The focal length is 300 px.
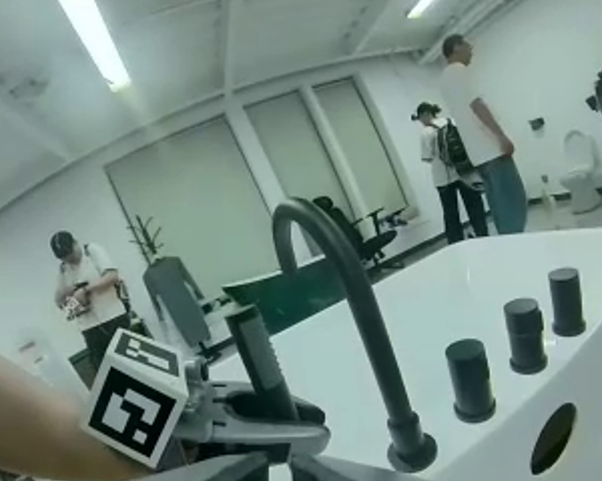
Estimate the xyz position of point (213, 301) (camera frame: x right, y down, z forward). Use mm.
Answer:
(-1024, 696, 3396)

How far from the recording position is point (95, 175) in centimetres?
315.2

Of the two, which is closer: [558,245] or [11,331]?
[558,245]

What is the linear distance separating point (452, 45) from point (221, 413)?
286.6 cm

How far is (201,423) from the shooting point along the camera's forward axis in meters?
0.182

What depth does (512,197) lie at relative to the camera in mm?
2037

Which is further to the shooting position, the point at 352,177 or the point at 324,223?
the point at 352,177

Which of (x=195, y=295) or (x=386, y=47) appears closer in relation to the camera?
(x=195, y=295)

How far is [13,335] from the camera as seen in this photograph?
2.597m

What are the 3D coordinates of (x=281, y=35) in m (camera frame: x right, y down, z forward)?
(-0.183, -2.280, 3.161)

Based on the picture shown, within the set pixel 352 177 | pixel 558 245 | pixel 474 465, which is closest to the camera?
pixel 474 465

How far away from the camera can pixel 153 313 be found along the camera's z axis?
10.413 feet

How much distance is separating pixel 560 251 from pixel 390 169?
3835mm

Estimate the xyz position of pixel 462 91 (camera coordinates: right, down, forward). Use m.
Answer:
(1.163, -1.126, 2.064)

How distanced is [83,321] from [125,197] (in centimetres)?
162.0

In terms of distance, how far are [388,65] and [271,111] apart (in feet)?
6.248

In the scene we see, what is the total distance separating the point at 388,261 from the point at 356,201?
0.885m

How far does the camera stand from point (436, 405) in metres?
0.340

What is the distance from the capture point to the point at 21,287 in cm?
271.7

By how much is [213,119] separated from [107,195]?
1.559 m

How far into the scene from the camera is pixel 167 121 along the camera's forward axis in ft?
11.331

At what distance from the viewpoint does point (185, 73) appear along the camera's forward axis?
302.3cm

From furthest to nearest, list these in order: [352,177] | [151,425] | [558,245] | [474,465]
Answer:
1. [352,177]
2. [558,245]
3. [474,465]
4. [151,425]
